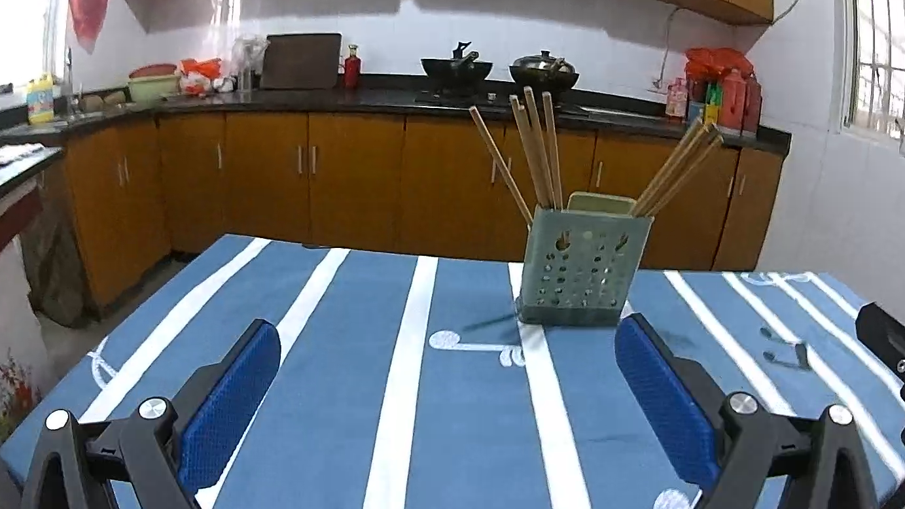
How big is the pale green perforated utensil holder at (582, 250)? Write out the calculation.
Actual size ≈ 15.6 cm
Edge pixels: (572, 325), (596, 194)
Apparent size = √((596 − 572)² + (325 − 194)²) = 133 px
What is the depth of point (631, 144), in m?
1.54
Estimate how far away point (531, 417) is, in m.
0.31
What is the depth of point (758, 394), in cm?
30.5
